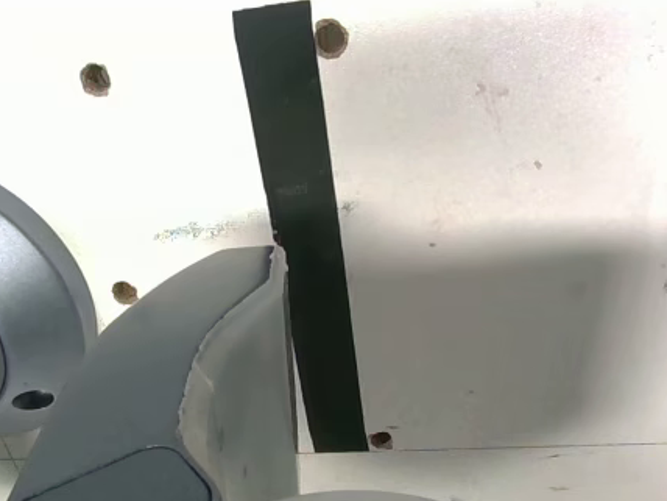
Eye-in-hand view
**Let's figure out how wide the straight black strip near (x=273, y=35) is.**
0.019m

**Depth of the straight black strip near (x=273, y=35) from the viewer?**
0.154m

